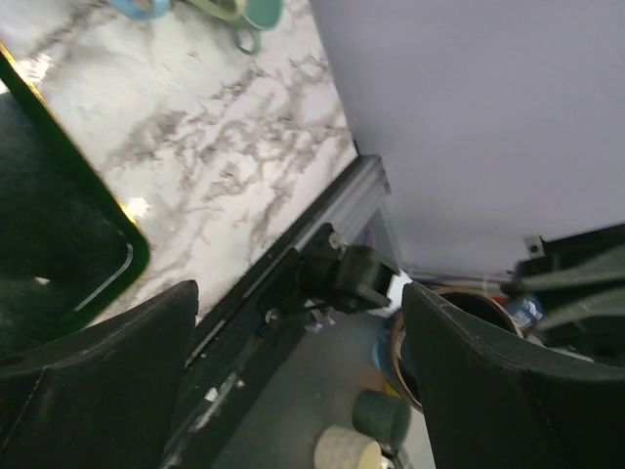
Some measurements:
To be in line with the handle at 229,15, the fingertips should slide 3.3in to the left.
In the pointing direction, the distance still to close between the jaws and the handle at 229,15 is 13.8in.
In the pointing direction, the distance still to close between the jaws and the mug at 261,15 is 16.4in.
